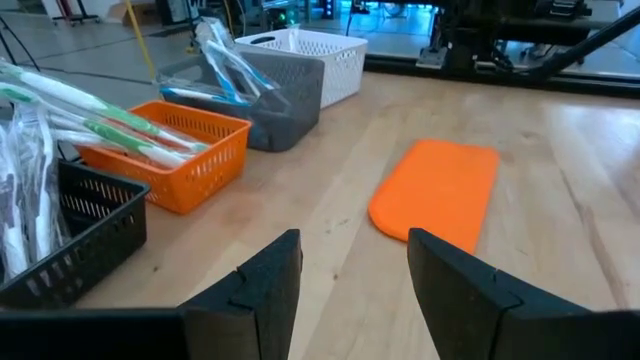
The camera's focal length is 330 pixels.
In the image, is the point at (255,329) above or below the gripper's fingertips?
below
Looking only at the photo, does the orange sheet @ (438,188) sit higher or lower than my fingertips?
higher
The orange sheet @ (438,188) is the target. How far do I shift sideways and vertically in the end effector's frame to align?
0.107 metres right; 0.062 metres down
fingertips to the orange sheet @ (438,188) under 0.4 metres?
yep
